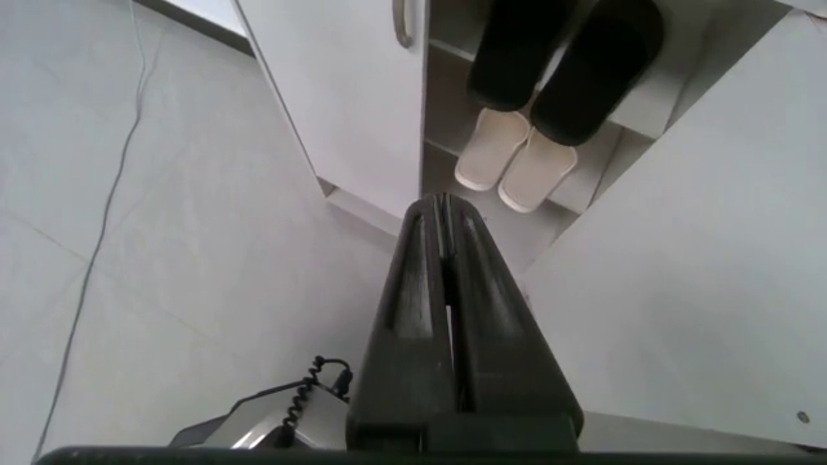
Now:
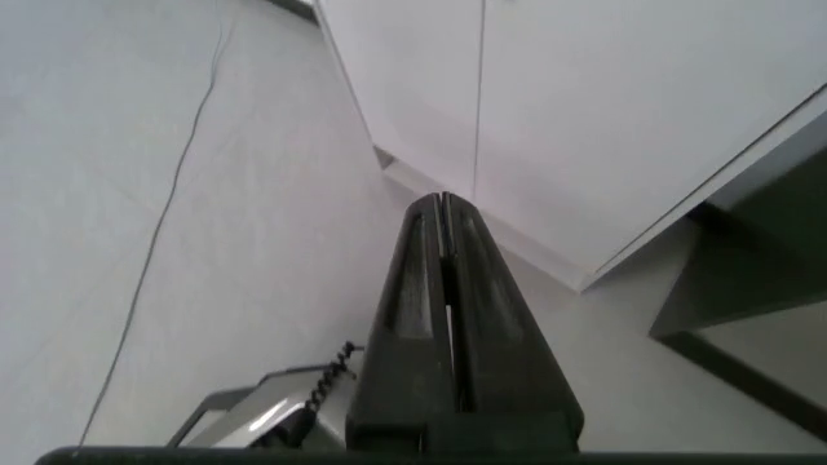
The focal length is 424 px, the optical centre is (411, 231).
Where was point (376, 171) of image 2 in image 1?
[320, 199]
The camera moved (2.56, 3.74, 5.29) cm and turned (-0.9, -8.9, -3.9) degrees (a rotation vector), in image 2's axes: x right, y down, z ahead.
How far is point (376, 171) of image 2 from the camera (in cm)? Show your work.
In image 1: (320, 199)
Lens distortion: small
Without the rotation = (320, 199) rotated by (0.9, 8.9, 3.9) degrees = (390, 189)
Shift in y = 189 - 171 = 18 px
Pixels from centre = 189 - 231 = -42 px
Depth = (focal length × move down - pixels from centre × move ahead) / shift = (424 × 3.74 - (-42) × 5.29) / 18 = (1585.76 - (-222.18)) / 18 = 1807.94 / 18 = 100.4 cm
